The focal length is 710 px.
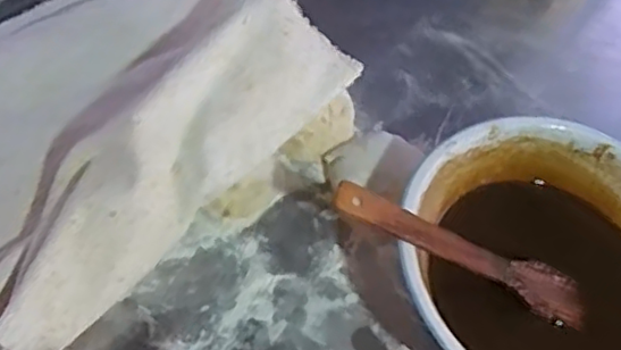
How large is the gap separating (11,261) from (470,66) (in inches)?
18.74

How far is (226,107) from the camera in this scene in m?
0.588

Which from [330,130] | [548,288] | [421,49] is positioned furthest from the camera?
[421,49]

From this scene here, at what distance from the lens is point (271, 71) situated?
0.616 meters

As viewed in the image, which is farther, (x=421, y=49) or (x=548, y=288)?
(x=421, y=49)

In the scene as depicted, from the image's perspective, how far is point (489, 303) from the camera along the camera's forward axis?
0.646 meters

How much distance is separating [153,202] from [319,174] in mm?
168

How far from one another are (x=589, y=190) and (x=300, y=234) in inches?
10.07

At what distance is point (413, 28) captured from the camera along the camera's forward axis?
76.3cm

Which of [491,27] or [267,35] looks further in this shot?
[491,27]

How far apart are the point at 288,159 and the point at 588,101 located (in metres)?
0.333

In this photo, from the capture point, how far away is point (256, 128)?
597 millimetres

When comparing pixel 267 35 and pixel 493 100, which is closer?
pixel 267 35

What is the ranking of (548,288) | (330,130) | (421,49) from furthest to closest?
(421,49)
(330,130)
(548,288)

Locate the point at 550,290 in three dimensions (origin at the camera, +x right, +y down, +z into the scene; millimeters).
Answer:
(192, 91, 579)

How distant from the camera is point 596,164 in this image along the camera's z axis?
0.617 metres

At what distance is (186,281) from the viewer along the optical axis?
1.946ft

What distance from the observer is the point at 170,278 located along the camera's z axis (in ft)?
1.945

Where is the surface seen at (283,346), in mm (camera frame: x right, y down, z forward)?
(-22, 134, 573)

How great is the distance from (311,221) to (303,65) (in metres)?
0.139

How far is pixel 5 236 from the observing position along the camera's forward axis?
558 millimetres

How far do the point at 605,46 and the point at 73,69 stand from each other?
56.2cm

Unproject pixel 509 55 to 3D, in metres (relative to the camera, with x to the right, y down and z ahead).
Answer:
(0.212, -0.129, 0.753)
